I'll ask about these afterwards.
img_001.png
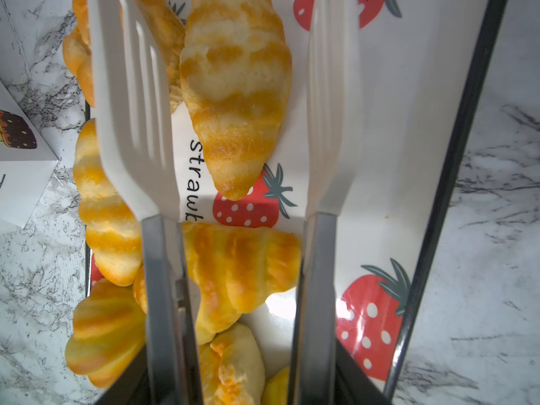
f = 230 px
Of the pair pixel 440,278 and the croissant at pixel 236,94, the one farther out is pixel 440,278.
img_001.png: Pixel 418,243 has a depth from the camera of 143 mm.
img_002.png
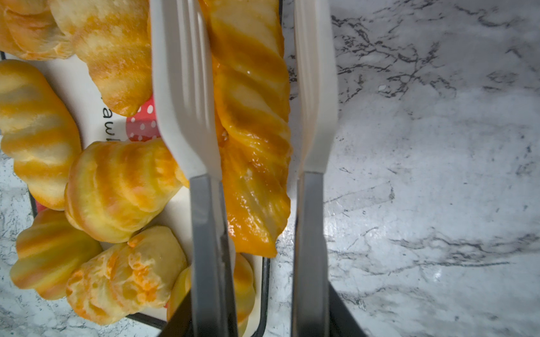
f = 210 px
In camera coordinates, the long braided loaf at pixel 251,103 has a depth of 108 mm.
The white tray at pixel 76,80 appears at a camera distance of 192 mm.
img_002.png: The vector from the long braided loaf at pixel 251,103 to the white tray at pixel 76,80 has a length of 198 mm.
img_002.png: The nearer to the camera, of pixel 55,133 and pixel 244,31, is pixel 244,31.
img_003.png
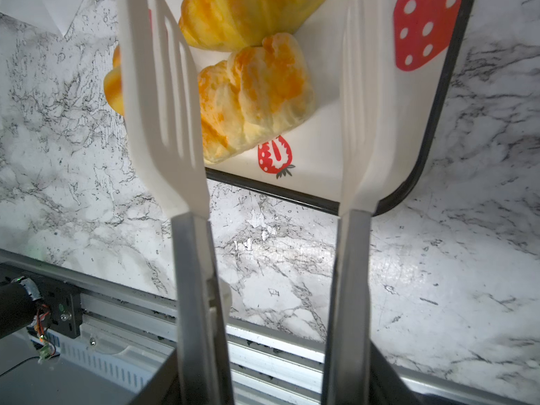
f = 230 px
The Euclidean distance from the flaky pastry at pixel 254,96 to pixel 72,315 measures 382 mm.
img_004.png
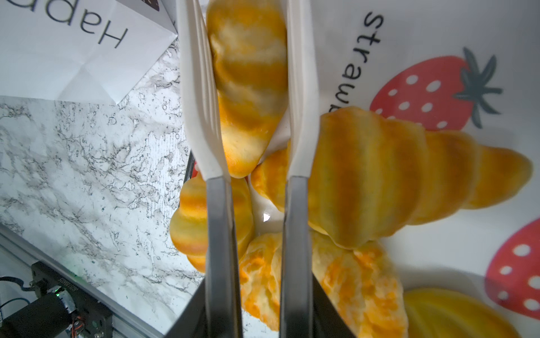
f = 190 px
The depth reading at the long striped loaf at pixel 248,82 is 96 mm.
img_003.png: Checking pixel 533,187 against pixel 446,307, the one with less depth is pixel 533,187.
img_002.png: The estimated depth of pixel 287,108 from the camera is 116 mm.
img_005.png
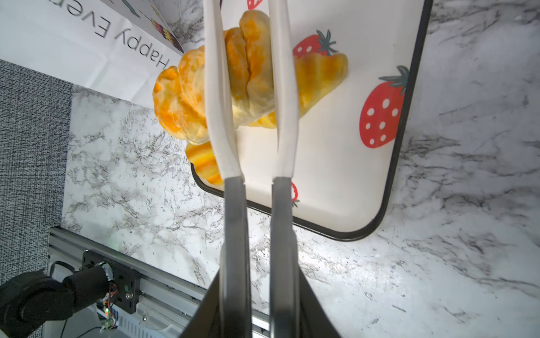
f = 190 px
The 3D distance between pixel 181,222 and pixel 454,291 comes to 349 mm.
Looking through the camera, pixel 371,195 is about 200 mm away.
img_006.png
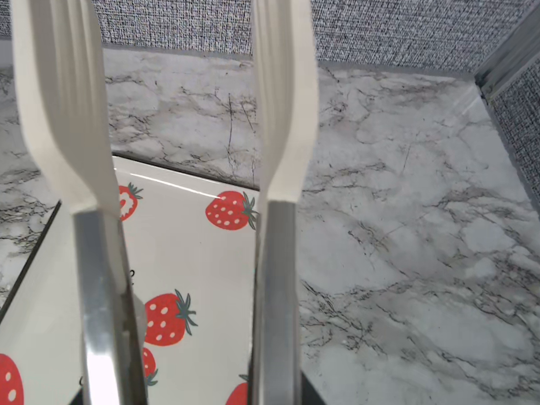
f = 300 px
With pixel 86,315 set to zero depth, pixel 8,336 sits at 185 mm.
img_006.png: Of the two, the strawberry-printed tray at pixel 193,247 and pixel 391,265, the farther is pixel 391,265.
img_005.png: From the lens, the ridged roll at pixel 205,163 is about 246 mm away.
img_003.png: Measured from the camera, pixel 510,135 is 138 mm away.
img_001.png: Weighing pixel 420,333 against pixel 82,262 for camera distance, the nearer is pixel 420,333.
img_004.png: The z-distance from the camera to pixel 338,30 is 129 mm.
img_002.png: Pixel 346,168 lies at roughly 158 mm from the camera.
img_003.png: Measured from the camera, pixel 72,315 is 331 mm away.
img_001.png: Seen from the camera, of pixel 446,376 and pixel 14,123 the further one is pixel 14,123.
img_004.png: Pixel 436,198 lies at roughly 93 mm from the camera.
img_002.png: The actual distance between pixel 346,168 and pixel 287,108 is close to 70 mm.
